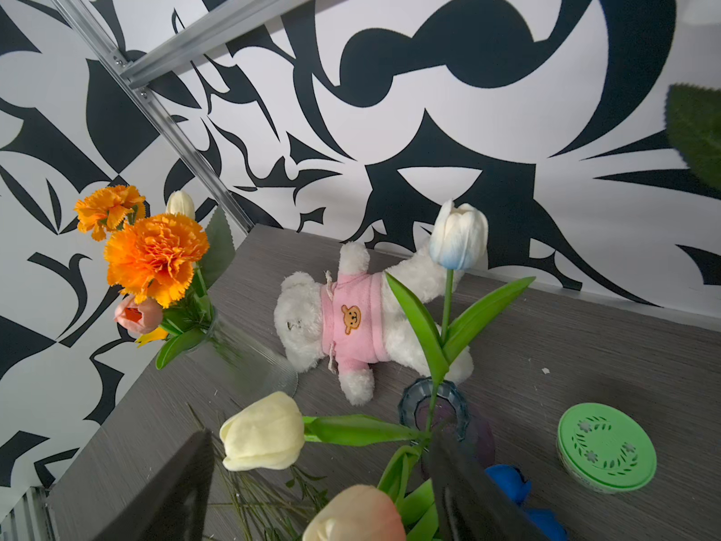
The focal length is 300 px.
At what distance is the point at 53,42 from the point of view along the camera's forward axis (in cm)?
49.2

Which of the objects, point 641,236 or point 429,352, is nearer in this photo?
point 429,352

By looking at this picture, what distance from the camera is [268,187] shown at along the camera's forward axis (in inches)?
26.25

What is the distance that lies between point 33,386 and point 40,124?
18.88 inches

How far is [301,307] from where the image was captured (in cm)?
44.9

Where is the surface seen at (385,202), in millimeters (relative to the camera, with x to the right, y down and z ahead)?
(40, -108, 519)

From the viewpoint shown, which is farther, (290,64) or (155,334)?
(290,64)

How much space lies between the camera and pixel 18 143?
480 mm

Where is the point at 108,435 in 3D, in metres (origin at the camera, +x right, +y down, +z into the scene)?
(-0.525, 0.320, 0.581)

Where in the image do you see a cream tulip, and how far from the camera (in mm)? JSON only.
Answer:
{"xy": [263, 433], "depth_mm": 149}

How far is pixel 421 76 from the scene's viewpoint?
0.34m

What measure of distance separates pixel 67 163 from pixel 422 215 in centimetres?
67.6

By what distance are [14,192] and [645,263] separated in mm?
957

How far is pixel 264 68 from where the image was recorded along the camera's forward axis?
426 millimetres

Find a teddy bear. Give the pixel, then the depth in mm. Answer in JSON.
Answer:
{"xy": [337, 323], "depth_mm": 442}

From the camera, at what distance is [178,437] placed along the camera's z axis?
0.52 meters

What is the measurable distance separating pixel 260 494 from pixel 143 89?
0.73 m

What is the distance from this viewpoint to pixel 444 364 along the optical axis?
26.0 centimetres

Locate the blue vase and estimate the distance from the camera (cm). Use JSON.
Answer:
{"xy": [406, 407], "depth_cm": 28.0}

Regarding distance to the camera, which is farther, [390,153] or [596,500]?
[390,153]
